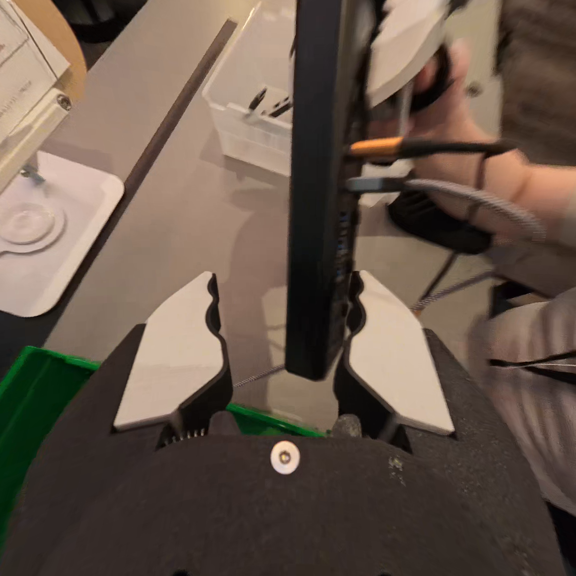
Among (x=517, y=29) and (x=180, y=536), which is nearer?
(x=180, y=536)

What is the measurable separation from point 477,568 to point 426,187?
11.1cm

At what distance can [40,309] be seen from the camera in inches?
11.91

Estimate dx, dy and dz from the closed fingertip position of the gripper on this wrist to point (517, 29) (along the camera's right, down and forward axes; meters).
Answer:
(1.756, -1.967, 1.705)

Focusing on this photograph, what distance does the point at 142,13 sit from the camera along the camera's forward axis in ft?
1.547

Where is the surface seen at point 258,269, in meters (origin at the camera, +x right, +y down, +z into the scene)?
(-0.044, -0.027, 0.355)

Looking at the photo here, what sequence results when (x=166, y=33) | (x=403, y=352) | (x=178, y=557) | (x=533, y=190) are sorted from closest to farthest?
(x=178, y=557)
(x=403, y=352)
(x=533, y=190)
(x=166, y=33)

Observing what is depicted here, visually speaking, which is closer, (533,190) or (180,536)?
(180,536)

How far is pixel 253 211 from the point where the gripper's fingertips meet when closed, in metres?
0.268

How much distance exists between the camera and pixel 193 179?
38.4 centimetres

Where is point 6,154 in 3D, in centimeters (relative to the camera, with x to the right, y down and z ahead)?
(-24.5, -11.7, 21.1)

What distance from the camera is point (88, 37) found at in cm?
132.3

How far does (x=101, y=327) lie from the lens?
12.18 inches

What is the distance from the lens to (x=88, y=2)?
1.269 m

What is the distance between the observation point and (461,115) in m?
0.238

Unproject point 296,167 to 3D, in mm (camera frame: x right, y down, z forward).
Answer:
(4, -50, 101)

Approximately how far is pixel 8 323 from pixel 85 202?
183 millimetres

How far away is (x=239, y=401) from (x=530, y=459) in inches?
16.80

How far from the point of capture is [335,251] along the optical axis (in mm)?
111

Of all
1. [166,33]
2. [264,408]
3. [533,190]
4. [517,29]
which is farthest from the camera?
[517,29]

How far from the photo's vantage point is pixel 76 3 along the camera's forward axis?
4.273 ft

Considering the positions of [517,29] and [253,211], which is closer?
[253,211]

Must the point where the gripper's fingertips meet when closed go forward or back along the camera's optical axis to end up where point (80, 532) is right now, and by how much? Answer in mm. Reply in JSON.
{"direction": "back", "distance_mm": 104}

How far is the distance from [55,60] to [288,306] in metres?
0.336

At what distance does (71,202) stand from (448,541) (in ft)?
1.584

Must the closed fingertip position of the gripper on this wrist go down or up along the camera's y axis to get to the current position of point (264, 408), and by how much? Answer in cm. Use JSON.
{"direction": "down", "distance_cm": 16.1}

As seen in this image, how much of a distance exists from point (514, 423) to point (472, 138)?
41.3 cm
